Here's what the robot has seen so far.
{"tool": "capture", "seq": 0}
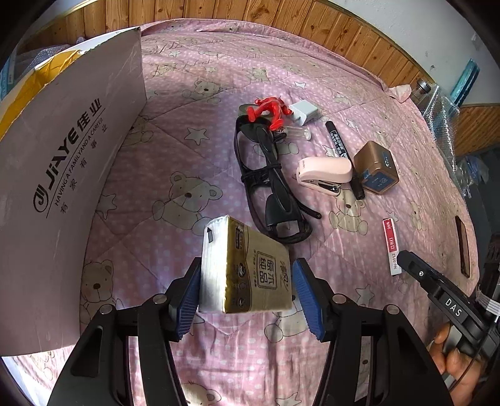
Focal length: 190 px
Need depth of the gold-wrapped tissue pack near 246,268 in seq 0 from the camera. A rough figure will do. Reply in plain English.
Along the camera's viewing axis, the gold-wrapped tissue pack near 246,268 in seq 0 is 10 cm out.
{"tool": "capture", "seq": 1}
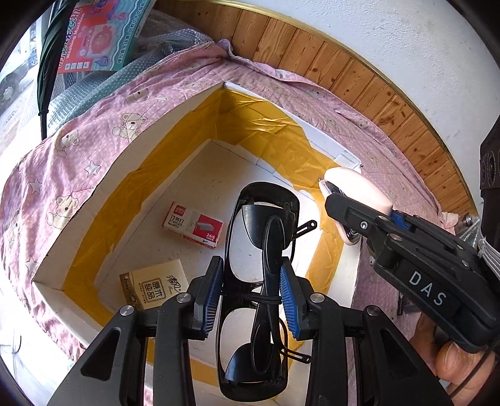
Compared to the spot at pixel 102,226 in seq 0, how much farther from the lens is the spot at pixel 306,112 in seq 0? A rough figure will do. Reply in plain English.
The range offset of the spot at pixel 306,112 in seq 0 beyond the spot at pixel 102,226 in seq 0 is 10 cm.
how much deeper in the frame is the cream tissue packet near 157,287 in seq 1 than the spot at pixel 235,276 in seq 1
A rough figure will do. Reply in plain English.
From the camera, the cream tissue packet near 157,287 in seq 1 is more distant than the spot at pixel 235,276 in seq 1 by 6 cm.
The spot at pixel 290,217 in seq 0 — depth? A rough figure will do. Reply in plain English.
The estimated depth of the spot at pixel 290,217 in seq 0 from the camera is 16 cm.
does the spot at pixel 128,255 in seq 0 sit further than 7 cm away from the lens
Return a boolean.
True
